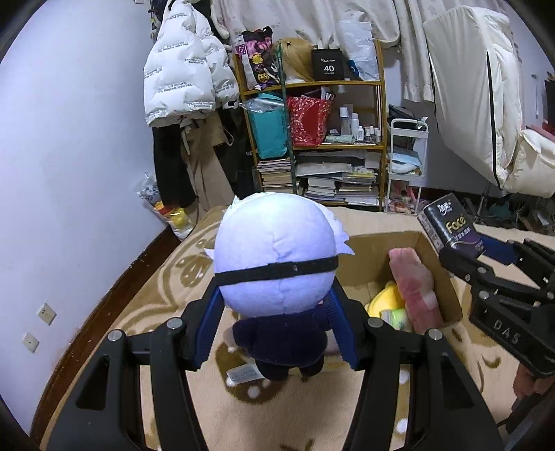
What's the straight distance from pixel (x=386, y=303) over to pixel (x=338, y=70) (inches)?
38.6 in
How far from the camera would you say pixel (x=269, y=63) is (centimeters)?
81.4 cm
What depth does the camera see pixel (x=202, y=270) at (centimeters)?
43.3 cm
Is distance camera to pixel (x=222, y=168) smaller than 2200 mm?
yes
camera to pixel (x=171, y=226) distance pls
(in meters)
1.171 m
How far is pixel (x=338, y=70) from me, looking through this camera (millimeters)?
760 mm
